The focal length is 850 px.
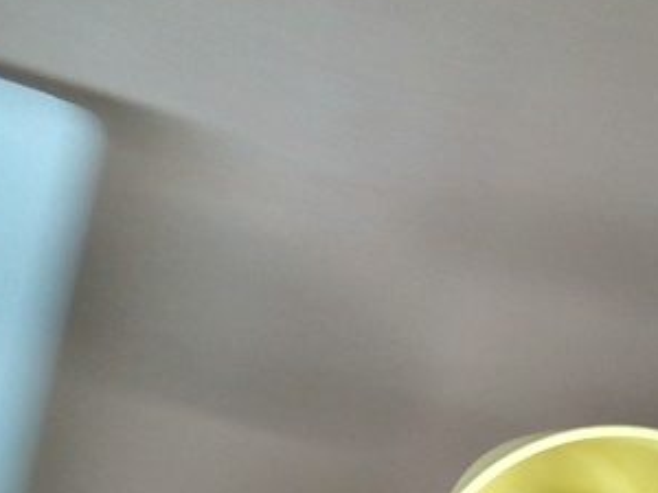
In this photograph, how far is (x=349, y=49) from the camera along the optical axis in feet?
1.11

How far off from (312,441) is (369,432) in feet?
0.08

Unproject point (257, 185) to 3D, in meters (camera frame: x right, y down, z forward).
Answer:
(-0.027, -0.024, 0.349)

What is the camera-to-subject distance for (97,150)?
359 mm

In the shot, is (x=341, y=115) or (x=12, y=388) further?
(x=12, y=388)

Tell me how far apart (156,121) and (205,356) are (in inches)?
3.74

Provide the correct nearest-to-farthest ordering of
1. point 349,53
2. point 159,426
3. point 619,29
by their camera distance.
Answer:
point 619,29
point 349,53
point 159,426

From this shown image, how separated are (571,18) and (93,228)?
206 mm

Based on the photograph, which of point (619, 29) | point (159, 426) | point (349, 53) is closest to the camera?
point (619, 29)

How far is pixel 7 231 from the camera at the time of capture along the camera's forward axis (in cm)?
37.0

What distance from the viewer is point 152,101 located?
0.35 meters

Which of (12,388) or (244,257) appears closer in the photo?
(244,257)

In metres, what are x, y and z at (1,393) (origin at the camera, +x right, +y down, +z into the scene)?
(-0.135, 0.062, 0.376)

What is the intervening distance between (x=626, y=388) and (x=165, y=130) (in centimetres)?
21.0

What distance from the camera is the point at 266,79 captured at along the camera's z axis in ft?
1.13

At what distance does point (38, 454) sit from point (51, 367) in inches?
1.53

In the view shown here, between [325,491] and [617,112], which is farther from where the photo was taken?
[325,491]

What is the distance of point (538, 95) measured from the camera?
325mm

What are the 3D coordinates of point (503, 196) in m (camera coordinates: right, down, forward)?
(0.068, -0.020, 0.330)

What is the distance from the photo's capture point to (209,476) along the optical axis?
36.1cm

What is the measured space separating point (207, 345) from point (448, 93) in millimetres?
140

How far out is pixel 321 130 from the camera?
0.34 metres

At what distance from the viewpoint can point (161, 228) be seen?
1.172 ft
